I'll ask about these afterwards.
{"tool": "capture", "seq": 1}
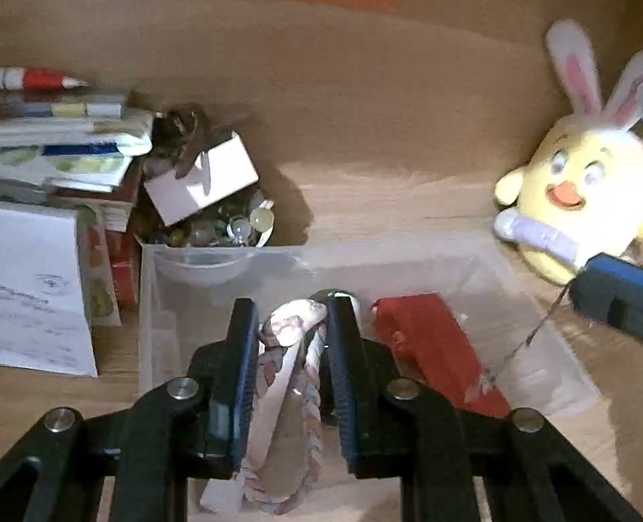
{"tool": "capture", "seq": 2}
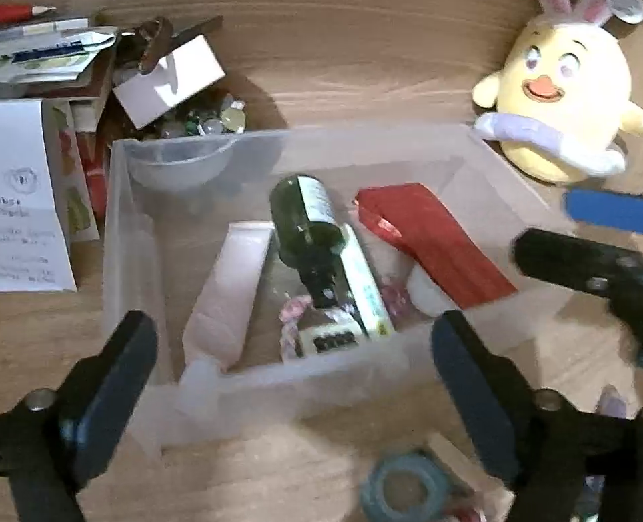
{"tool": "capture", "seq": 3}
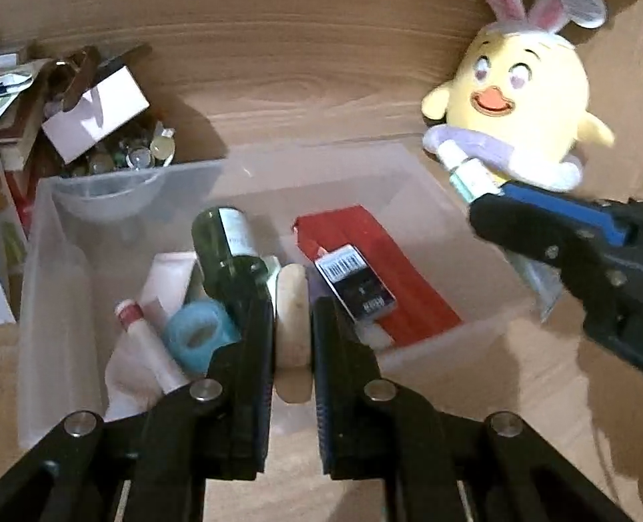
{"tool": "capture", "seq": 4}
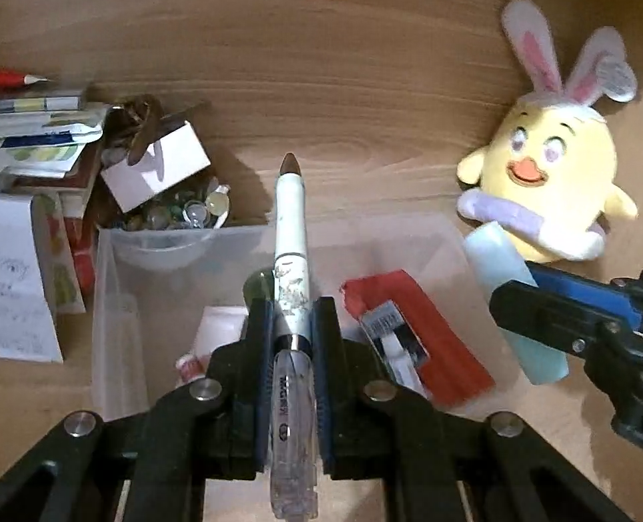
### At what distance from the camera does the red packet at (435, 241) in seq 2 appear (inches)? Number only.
10.5

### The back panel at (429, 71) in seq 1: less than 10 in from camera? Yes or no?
No.

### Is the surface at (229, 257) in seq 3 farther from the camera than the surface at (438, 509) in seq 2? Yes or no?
Yes.

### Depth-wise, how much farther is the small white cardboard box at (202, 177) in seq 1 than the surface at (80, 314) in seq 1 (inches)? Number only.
2.4

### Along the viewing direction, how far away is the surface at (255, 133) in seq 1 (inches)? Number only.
12.8

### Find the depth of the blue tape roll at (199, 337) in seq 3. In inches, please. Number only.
8.5

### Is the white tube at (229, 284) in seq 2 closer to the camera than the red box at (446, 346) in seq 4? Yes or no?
Yes.

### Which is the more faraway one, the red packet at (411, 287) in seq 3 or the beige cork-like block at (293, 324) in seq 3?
red packet

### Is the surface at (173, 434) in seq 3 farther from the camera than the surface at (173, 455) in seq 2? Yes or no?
No.

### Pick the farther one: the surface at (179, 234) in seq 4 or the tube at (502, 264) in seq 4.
surface at (179, 234) in seq 4

